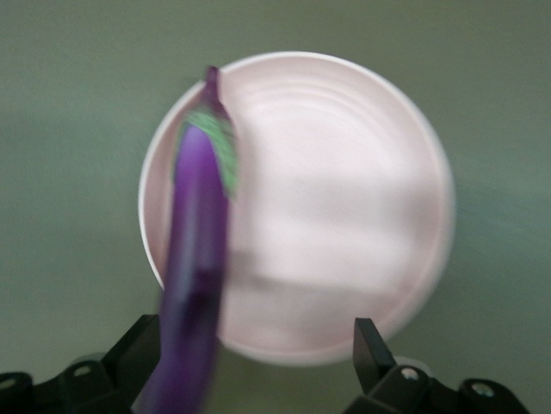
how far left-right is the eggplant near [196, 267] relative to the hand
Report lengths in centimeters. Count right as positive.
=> -3.6
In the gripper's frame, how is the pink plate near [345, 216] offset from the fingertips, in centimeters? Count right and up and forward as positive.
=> [5.7, 5.2, 7.3]
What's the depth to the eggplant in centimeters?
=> 19.0
